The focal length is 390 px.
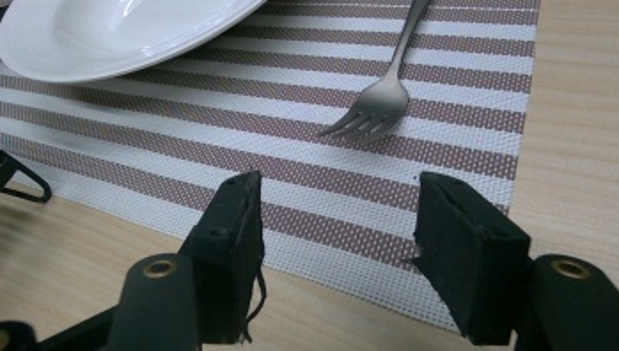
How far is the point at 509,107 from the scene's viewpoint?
163 mm

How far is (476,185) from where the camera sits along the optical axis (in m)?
0.15

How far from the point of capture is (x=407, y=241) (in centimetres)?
14.0

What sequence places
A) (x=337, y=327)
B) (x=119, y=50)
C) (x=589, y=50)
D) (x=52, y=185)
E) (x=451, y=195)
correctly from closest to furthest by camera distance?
(x=451, y=195) → (x=337, y=327) → (x=589, y=50) → (x=52, y=185) → (x=119, y=50)

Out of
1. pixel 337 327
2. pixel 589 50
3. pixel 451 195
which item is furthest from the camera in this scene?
pixel 589 50

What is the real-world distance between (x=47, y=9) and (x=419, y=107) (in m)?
0.25

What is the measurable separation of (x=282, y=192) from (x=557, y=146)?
0.360 ft

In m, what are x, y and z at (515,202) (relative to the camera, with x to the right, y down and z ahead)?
(0.074, 0.010, 0.139)

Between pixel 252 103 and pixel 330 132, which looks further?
pixel 252 103

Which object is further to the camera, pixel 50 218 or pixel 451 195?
pixel 50 218

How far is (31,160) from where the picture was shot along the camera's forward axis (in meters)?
0.21

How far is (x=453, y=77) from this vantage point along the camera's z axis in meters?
0.18

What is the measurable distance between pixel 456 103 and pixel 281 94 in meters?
0.09

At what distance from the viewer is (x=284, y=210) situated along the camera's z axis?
159mm

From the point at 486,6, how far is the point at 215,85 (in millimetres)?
151

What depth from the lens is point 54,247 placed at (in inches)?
6.93

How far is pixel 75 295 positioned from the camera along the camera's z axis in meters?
0.16

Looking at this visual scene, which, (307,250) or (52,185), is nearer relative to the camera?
(307,250)

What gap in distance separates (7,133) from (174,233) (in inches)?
6.08

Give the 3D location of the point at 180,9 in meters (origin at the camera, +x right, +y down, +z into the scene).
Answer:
(-0.087, -0.111, 0.257)

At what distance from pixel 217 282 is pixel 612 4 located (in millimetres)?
220

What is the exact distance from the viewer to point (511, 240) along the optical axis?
0.221ft

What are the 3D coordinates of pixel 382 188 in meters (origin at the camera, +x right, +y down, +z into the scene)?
(0.029, 0.005, 0.154)
